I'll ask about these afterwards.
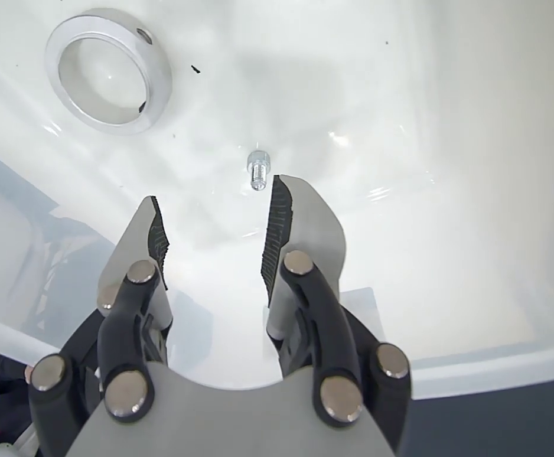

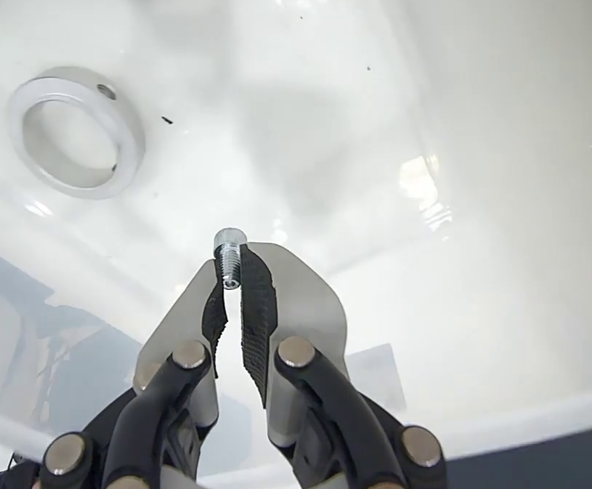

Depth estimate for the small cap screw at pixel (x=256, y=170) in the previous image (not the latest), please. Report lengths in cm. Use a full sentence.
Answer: The small cap screw at pixel (x=256, y=170) in the previous image (not the latest) lies at roughly 14.9cm from the camera.
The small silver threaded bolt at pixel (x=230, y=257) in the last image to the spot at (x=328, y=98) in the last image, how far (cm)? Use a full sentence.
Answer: Measured point to point, the small silver threaded bolt at pixel (x=230, y=257) in the last image and the spot at (x=328, y=98) in the last image are 7.1cm apart.
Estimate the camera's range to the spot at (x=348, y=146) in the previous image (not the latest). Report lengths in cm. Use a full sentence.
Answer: Along the camera's viewing axis, the spot at (x=348, y=146) in the previous image (not the latest) is 14.6cm out.
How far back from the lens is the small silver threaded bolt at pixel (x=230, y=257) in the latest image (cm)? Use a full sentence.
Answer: The camera depth at the small silver threaded bolt at pixel (x=230, y=257) in the latest image is 12.6cm.
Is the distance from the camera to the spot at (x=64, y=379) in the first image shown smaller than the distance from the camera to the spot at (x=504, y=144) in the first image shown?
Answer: Yes.
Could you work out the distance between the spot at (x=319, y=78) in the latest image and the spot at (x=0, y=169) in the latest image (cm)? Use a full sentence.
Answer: The straight-line distance between the spot at (x=319, y=78) in the latest image and the spot at (x=0, y=169) in the latest image is 14.7cm.
